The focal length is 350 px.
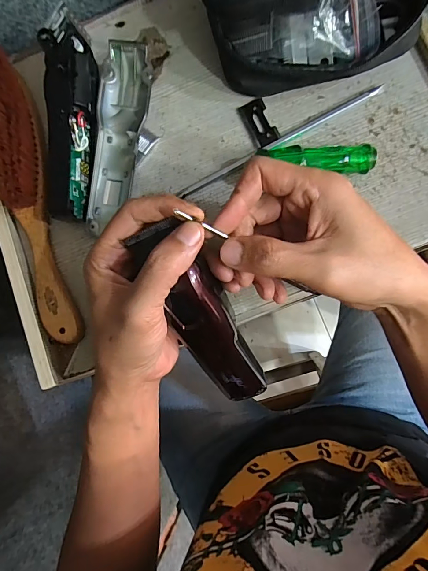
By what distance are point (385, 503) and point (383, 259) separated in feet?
0.640

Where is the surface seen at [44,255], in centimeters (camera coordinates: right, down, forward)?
(-14.5, -2.6, 30.3)

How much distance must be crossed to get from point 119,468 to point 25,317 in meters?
0.147

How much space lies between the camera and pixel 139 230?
23.4cm

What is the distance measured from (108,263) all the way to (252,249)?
96mm

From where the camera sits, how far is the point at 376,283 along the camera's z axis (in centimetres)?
21.5

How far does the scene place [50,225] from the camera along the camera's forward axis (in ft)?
1.032

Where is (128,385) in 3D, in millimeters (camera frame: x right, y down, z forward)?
(-59, 69, 244)

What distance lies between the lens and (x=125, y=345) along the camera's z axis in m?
0.222

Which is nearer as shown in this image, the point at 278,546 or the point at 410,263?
the point at 410,263

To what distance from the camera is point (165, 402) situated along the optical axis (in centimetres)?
63.1

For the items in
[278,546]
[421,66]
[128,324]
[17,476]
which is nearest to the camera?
[128,324]

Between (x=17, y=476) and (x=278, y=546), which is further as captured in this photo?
(x=17, y=476)

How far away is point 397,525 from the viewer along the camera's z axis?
9.58 inches

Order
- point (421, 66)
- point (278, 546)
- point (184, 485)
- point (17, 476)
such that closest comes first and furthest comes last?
point (278, 546) → point (421, 66) → point (17, 476) → point (184, 485)

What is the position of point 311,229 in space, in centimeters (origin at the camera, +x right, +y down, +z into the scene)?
(6.1, -3.5, 22.1)

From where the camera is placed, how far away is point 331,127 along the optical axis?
0.295 meters

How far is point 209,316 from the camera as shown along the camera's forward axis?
241 mm

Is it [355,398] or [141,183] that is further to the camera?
[355,398]

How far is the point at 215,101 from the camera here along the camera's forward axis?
0.308 metres

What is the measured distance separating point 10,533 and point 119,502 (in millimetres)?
308

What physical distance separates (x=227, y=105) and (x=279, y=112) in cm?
4.5

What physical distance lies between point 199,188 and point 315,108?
11.9cm
